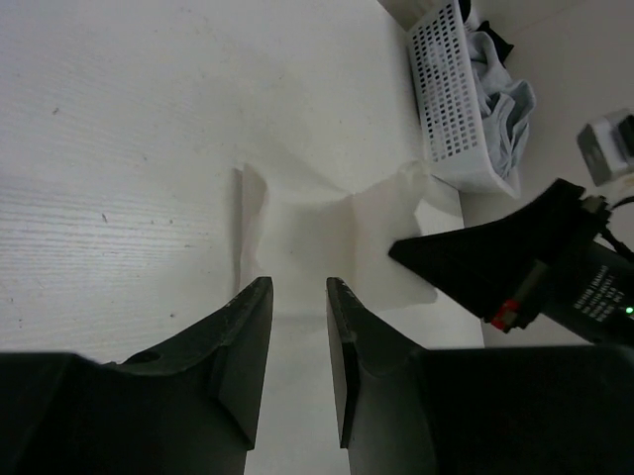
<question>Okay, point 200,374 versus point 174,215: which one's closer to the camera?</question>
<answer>Point 200,374</answer>
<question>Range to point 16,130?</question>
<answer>200 mm</answer>
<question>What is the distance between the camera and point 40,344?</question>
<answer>191 mm</answer>
